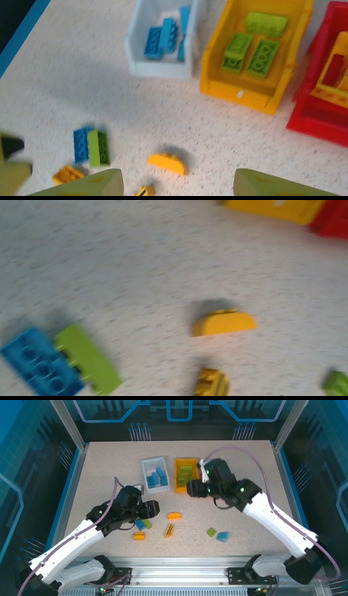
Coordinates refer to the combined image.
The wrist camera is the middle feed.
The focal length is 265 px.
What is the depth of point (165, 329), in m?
0.270
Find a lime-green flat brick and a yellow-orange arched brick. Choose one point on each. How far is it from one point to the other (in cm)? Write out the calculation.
Lime-green flat brick: pixel (87, 357), depth ~ 20.9 cm
Yellow-orange arched brick: pixel (223, 322), depth ~ 26.0 cm
Difference in the image plane ~ 11.8 cm
Depth difference = 26.0 - 20.9 = 5.1 cm
Total distance = sqrt(difference in the image plane**2 + depth difference**2) = sqrt(11.8**2 + 5.1**2) = 12.9 cm
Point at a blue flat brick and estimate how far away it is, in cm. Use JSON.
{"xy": [40, 365], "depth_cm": 20.5}
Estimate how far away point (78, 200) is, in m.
0.251
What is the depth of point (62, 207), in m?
0.244
